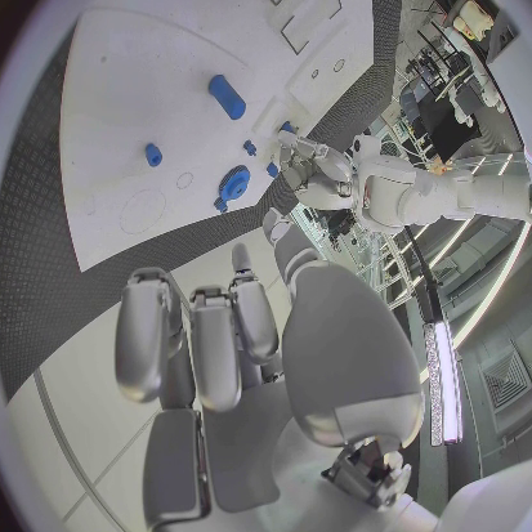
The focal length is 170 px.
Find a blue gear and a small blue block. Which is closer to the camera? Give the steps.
Blue gear: pixel (233, 184), depth: about 26.2 cm
Small blue block: pixel (232, 107), depth: about 10.7 cm
Depths: 10.7 < 26.2
Answer: small blue block
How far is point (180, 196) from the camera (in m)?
0.21
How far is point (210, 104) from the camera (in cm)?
13.0
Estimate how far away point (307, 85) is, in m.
0.19
